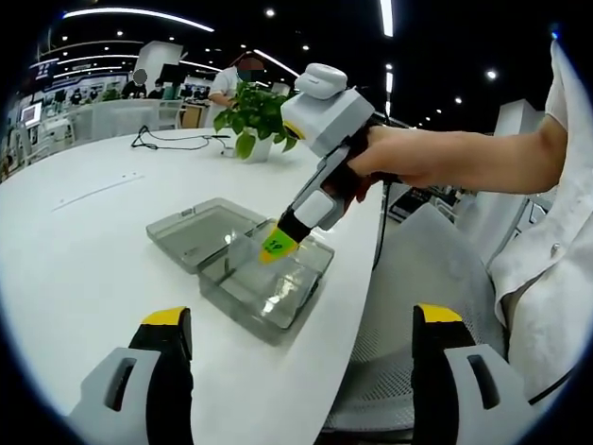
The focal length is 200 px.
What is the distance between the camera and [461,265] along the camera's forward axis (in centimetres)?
20.6

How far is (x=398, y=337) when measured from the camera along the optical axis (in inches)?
7.53

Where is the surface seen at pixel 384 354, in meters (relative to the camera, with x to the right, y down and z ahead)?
(0.103, 0.156, 0.179)

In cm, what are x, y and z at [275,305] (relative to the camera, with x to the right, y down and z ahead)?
(-2.7, 10.3, 23.1)

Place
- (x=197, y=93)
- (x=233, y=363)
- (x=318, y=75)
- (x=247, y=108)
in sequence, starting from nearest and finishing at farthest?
(x=318, y=75) → (x=233, y=363) → (x=247, y=108) → (x=197, y=93)

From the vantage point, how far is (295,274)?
290 mm

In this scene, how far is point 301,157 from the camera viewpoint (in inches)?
41.97

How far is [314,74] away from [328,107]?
1.26 inches

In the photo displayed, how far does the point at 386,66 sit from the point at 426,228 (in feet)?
15.255

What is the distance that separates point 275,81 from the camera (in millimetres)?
4576

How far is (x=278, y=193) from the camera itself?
0.535 metres

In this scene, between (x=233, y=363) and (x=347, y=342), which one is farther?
(x=347, y=342)

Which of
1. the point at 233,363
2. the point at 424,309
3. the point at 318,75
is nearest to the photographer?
the point at 424,309

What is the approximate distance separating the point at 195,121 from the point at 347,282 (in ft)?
16.294

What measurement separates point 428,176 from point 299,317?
213 mm

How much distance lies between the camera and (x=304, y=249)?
305 millimetres

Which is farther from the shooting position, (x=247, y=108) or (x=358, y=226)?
(x=247, y=108)

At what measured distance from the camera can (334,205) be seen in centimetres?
15.7

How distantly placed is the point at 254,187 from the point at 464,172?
47.3cm

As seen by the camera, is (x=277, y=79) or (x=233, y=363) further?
(x=277, y=79)

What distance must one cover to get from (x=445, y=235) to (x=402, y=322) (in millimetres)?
176

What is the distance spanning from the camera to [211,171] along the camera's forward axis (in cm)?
53.2

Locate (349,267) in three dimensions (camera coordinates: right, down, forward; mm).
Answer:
(96, 82, 345)
